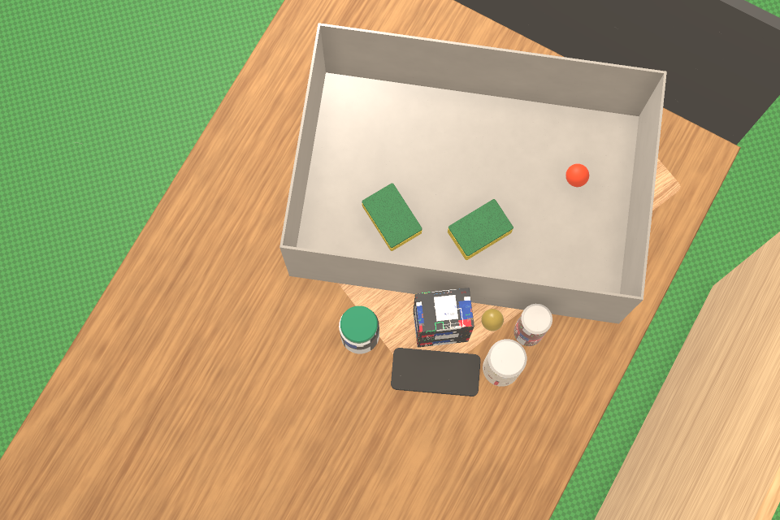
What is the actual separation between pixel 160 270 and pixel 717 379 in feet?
3.550

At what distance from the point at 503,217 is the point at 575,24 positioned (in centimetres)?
44.4

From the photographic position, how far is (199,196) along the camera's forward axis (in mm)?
2323

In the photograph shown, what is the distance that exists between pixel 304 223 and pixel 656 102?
662mm

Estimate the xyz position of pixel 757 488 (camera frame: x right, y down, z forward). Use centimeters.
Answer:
(50.4, 31.3, 173.1)

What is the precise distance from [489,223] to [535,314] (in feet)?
0.708

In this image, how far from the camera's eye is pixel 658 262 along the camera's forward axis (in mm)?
2299

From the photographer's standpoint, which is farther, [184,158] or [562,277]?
[184,158]

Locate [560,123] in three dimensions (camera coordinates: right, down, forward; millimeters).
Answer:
(317, -254, 2355)

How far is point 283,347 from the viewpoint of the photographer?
7.416 feet

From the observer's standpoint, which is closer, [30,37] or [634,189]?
[634,189]

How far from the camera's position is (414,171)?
233.3 cm

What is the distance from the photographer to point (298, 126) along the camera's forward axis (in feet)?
7.726

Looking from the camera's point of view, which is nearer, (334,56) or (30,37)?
(334,56)

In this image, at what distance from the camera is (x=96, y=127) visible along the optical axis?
3269 mm

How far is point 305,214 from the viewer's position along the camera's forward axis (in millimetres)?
2313

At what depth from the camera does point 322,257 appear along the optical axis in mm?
2105

